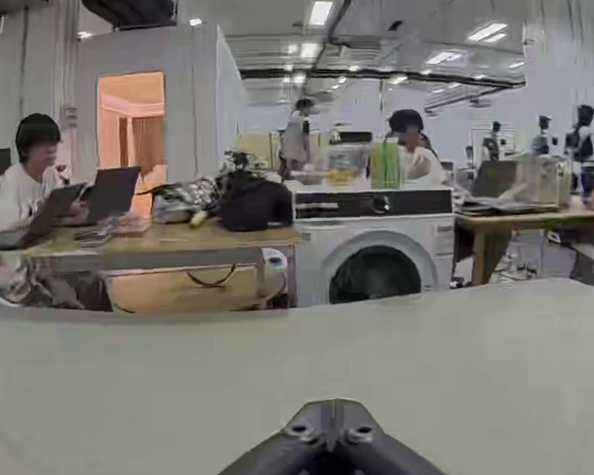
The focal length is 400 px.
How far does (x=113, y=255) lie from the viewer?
108.3 centimetres

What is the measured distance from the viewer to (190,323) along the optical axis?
999mm

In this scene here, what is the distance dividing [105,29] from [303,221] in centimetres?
631.2

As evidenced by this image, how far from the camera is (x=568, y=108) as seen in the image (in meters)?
5.42

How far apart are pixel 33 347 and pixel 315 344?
2.141 ft

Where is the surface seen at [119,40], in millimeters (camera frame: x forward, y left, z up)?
(5504, 2833, 3060)

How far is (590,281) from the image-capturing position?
1166 millimetres

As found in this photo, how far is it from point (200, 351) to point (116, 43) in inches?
247.85

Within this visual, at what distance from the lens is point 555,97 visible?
545.2 cm

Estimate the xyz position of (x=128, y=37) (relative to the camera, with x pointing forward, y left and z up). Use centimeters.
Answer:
(551.8, 268.3, 310.0)

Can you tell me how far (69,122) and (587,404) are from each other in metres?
6.70

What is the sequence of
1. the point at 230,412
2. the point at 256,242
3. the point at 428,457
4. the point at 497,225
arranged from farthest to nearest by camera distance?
the point at 497,225 > the point at 256,242 > the point at 230,412 > the point at 428,457

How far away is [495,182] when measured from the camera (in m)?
1.66

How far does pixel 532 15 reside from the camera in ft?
17.75

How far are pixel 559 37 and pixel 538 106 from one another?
130.0 centimetres

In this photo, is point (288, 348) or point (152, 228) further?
point (152, 228)

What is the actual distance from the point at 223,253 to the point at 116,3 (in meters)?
5.13

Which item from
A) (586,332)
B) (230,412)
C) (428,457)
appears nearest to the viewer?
(428,457)

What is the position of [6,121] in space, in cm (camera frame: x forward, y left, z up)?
(471.6, 420.5, 161.8)

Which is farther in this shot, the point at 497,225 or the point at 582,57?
the point at 582,57

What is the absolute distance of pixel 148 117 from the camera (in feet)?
20.20

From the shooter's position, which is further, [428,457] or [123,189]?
[123,189]

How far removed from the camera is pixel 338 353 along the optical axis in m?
0.81
